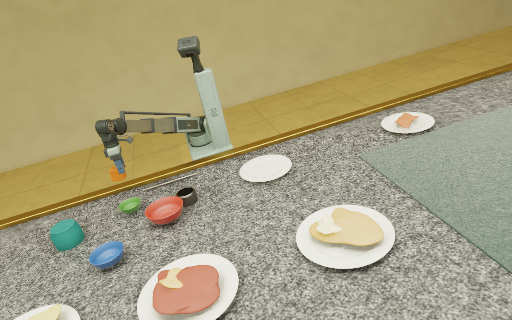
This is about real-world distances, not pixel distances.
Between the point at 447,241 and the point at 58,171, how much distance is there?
4.880m

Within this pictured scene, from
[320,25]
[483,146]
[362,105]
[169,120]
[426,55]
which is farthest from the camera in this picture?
[426,55]

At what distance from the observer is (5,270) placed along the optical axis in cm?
168.6

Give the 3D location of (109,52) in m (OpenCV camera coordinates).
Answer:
(-1.957, -1.436, 5.094)

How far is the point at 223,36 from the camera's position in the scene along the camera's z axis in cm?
541.7

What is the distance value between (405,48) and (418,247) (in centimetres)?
574.3

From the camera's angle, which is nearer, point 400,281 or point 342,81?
point 400,281

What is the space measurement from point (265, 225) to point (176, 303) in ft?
1.650

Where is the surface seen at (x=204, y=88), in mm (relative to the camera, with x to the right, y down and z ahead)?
(-309, -429, 2285)

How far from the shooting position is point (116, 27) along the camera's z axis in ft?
16.394

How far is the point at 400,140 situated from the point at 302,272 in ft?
3.379

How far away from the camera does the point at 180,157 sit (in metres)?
4.594

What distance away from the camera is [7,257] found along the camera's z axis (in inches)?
69.80

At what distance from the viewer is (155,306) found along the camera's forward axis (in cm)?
125.2

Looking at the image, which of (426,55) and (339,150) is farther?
(426,55)

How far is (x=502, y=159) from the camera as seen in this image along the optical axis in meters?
1.660

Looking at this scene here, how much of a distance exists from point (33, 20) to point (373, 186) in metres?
4.821

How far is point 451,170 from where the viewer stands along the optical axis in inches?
65.52

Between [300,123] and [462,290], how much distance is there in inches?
147.04

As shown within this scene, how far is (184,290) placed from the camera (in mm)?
1280

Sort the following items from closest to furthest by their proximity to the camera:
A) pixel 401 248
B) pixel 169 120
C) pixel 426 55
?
pixel 401 248
pixel 169 120
pixel 426 55

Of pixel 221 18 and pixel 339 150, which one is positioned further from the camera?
pixel 221 18

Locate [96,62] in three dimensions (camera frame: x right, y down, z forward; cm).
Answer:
(-213.3, -130.4, 509.9)
